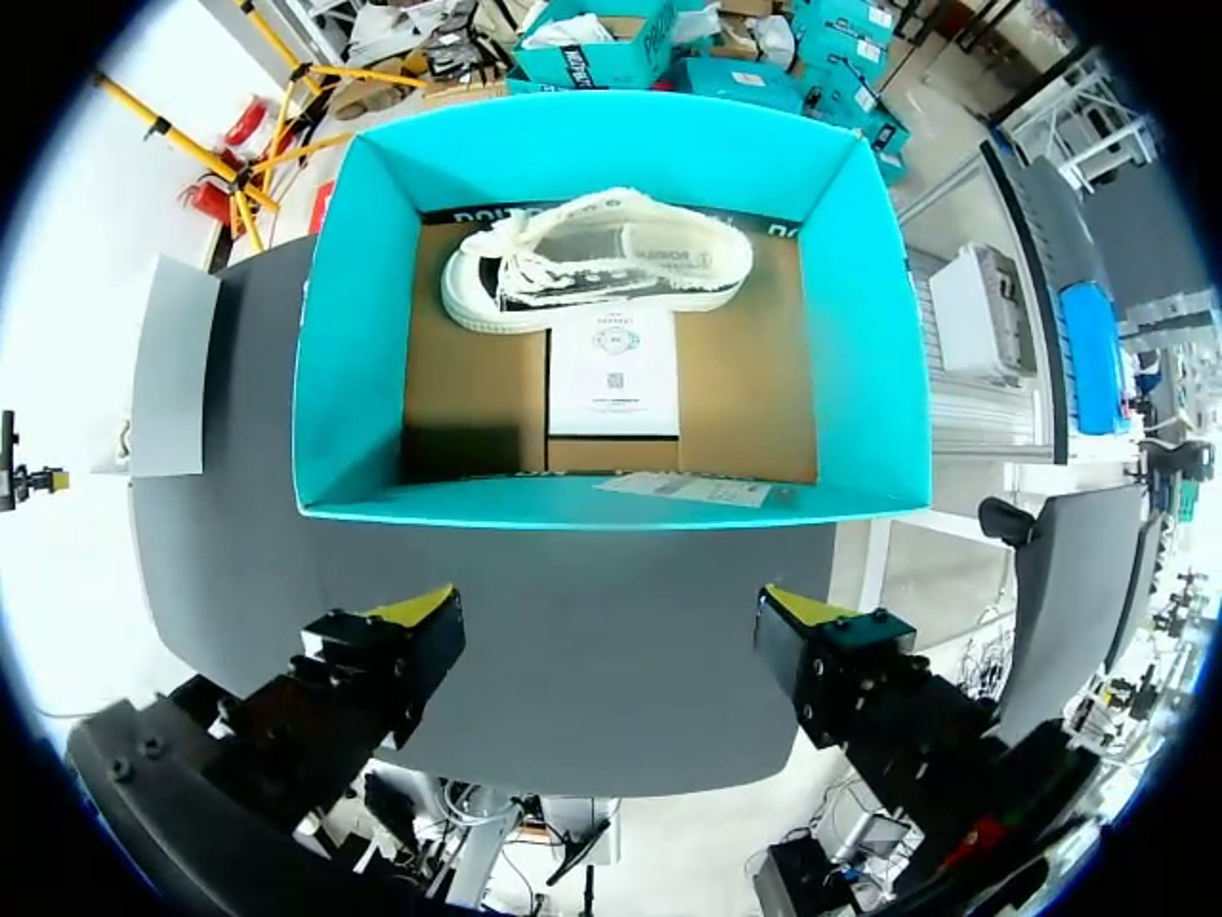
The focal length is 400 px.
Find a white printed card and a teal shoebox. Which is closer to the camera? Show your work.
White printed card: pixel (611, 373), depth ~ 34.6 cm
Teal shoebox: pixel (608, 501), depth ~ 23.3 cm
Compare the depths: 23.3 < 34.6
Closer to the camera: teal shoebox
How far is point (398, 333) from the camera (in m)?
0.316
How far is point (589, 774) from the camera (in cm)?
35.6
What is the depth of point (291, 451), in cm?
34.6
